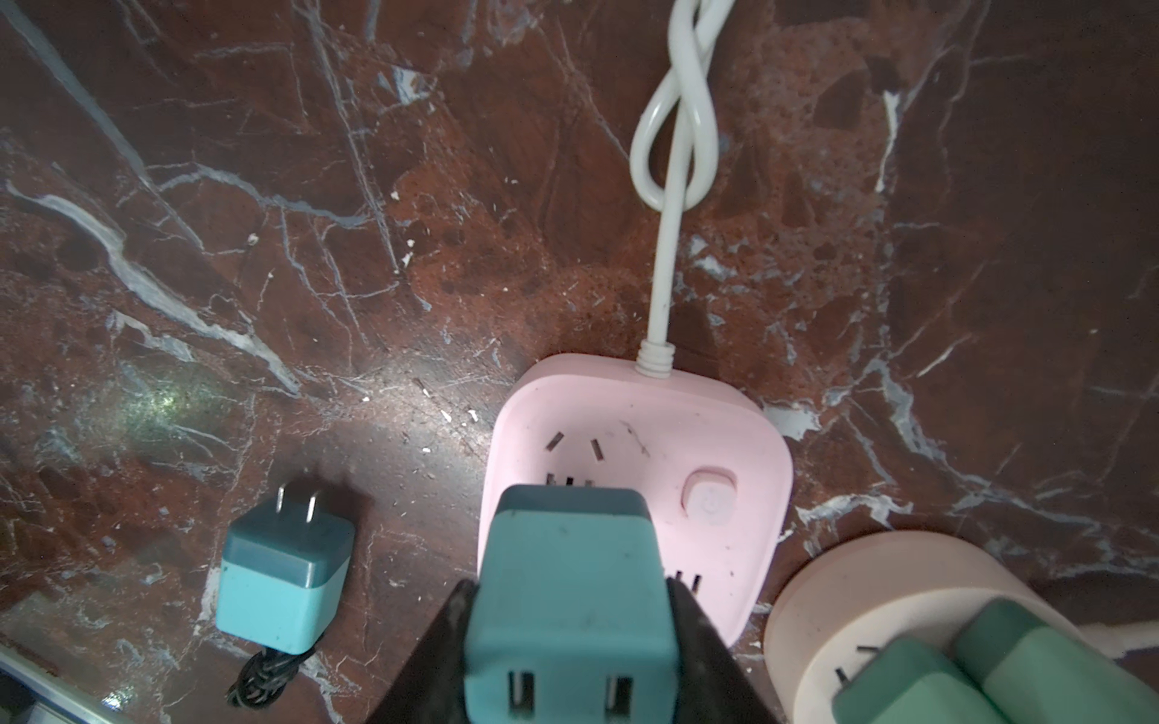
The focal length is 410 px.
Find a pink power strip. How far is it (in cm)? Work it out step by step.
Pixel: (673, 438)
Opposite edges: (494, 436), (780, 532)
Span in pixels = √((780 − 494)² + (532 − 436)²) = 302 px
Real span ≈ 9.7 cm
Distance from the camera = focal length × real span / span in pixels = 410 × 9.7 / 302 = 13.2 cm
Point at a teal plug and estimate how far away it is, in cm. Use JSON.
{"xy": [287, 544], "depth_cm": 15.8}
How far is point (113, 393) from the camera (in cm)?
17.5
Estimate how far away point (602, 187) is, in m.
0.138
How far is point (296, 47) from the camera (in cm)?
13.5
